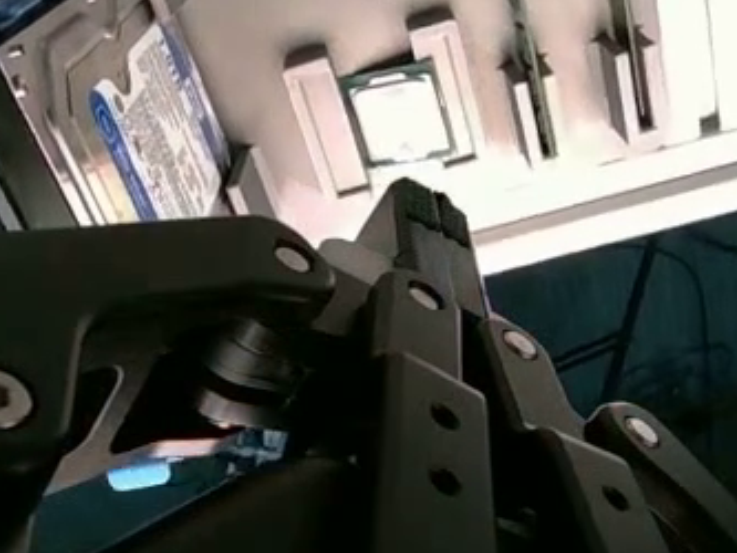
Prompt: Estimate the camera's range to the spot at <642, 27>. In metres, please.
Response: 0.320

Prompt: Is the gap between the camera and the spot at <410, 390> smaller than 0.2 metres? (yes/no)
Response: yes

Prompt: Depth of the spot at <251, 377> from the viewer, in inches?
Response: 4.3

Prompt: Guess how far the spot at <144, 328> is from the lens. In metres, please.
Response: 0.096

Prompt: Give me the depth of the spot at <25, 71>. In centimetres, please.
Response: 18.7

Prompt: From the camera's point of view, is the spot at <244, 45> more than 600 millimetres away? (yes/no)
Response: no

